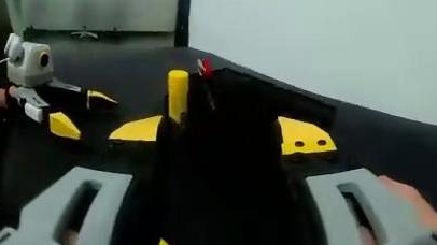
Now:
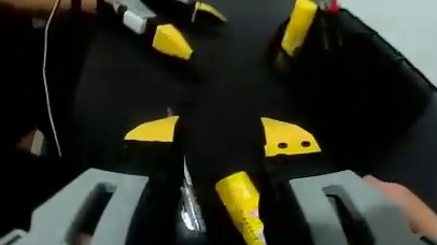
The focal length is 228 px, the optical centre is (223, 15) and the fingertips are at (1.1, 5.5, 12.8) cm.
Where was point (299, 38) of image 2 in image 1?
[181, 104]
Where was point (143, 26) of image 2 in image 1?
[40, 115]
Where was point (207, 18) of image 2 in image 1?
[100, 103]
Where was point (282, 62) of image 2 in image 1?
[175, 130]
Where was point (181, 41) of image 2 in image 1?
[70, 124]
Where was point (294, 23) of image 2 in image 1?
[172, 92]
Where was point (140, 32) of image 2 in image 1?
[39, 121]
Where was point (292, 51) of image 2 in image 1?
[178, 117]
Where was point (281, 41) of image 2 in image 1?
[168, 110]
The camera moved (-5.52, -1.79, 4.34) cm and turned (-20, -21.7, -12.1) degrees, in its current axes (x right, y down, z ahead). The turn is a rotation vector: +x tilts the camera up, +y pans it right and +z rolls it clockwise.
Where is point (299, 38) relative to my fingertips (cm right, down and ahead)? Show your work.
Match in image 1: (181, 104)
Lens distortion: too large to triangulate
Depth by eye ≈ 30.5 cm
Right of the camera ≈ 10.6 cm
Down from the camera ≈ 3.2 cm
From the fingertips = (right, down, depth) − fingertips = (10.6, 3.2, 30.5) − (1.1, 5.5, 12.8) = (9.5, -2.3, 17.7) cm
Between the fingers? no
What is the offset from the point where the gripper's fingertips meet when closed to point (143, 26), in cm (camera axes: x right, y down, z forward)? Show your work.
Match in image 1: (40, 115)
Lens distortion: too large to triangulate
Depth by eye ≈ 25.6 cm
Right of the camera ≈ -9.4 cm
Down from the camera ≈ 1.3 cm
From the fingertips = (right, down, depth) − fingertips = (-9.4, 1.3, 25.6) − (1.1, 5.5, 12.8) = (-10.5, -4.2, 12.8) cm
Between the fingers? no
